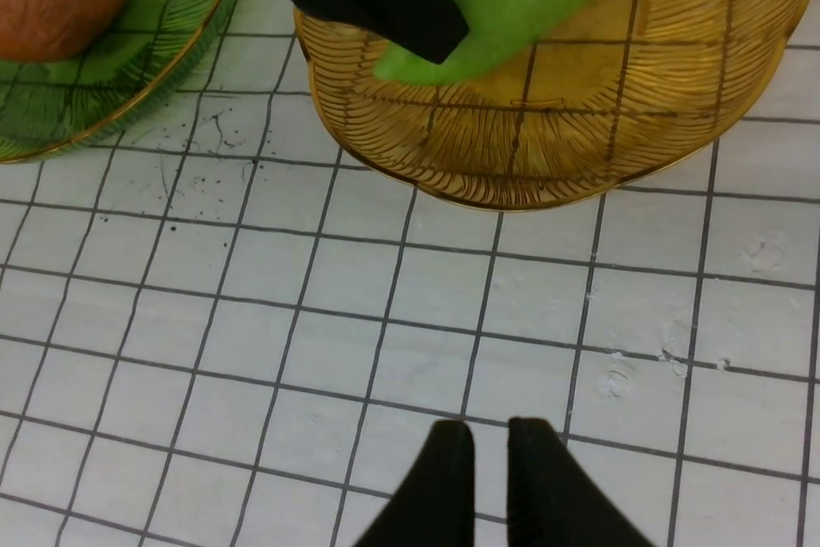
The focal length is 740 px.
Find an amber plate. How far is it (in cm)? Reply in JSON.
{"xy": [641, 78], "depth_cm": 37.0}
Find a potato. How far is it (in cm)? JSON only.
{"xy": [37, 17], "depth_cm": 42.5}
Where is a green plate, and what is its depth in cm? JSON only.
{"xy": [11, 112], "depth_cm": 46.6}
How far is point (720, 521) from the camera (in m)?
0.301
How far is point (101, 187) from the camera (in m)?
0.434
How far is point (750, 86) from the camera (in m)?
0.320
